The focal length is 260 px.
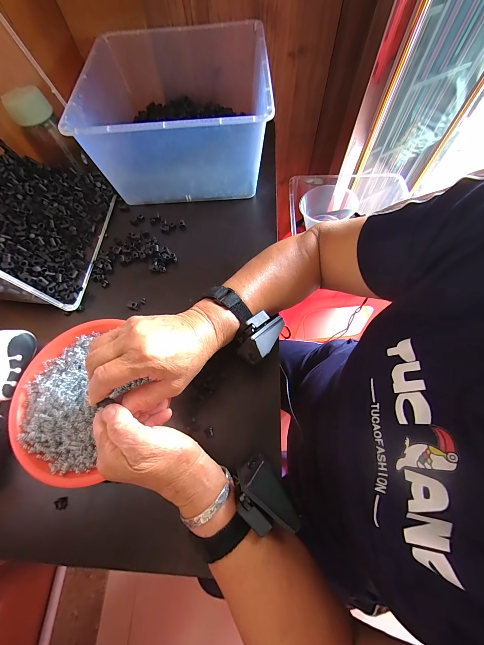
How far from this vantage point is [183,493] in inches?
8.66

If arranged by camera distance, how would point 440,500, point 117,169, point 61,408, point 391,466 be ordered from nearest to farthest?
1. point 440,500
2. point 391,466
3. point 61,408
4. point 117,169

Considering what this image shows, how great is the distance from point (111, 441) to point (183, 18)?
674 mm

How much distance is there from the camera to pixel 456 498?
6.94 inches

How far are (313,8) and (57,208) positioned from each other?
64.9 centimetres

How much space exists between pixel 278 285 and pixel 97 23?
744mm

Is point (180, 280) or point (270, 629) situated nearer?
point (270, 629)

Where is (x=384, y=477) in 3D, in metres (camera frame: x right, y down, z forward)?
(0.119, 0.130, 0.214)

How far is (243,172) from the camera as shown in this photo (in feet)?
1.40

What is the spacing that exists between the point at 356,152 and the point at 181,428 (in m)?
0.90

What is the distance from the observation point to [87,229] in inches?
17.48

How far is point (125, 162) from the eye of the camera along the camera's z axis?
39.8cm

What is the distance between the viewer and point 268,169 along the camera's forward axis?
0.49 m

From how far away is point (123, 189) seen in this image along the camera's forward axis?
45.2cm

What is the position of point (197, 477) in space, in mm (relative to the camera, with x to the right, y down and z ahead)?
(-39, 136, 224)

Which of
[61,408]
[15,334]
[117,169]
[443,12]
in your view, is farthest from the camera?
[443,12]

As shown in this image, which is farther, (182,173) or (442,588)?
(182,173)

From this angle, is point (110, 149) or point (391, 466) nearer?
point (391, 466)

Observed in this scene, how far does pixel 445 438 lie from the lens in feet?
0.64

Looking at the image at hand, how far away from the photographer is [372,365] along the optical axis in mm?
261

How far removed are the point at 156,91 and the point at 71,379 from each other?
1.970 feet

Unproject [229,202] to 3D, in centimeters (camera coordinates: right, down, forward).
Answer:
(-2.3, -22.6, 48.1)

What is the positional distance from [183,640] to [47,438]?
0.97 meters
